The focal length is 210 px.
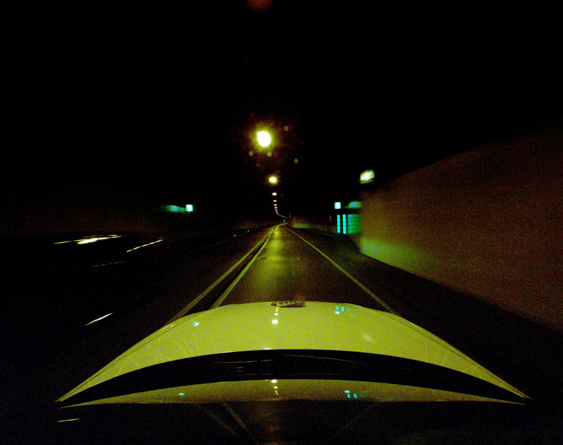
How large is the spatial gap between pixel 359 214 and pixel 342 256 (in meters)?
2.56

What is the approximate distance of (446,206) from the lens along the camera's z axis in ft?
13.9

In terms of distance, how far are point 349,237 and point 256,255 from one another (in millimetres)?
8263

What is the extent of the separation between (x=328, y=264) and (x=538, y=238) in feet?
16.7

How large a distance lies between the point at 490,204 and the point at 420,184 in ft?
5.89

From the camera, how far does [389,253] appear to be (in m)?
6.56

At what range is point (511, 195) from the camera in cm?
302

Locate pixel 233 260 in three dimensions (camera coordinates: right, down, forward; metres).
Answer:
(-2.11, 1.56, 8.56)

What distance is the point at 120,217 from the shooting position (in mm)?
8113

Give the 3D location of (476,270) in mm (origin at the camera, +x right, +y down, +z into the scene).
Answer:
(3273, 834, 3605)

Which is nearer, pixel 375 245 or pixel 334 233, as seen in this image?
pixel 375 245

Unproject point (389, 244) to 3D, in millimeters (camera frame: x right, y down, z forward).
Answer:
(3269, 714, 6612)

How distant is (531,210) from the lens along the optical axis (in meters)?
2.78

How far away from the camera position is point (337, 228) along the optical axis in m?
21.9

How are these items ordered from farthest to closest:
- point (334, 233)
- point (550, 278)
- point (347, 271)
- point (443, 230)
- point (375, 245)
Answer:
point (334, 233) → point (375, 245) → point (347, 271) → point (443, 230) → point (550, 278)

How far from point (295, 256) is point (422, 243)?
509 cm

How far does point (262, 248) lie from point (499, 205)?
9867mm

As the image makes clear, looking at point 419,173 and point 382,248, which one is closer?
point 419,173

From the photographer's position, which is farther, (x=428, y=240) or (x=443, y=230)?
(x=428, y=240)

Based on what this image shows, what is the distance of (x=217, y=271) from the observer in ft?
21.9

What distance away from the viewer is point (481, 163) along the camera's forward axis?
11.4ft

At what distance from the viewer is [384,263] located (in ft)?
21.6

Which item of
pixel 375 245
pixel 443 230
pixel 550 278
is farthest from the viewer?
pixel 375 245
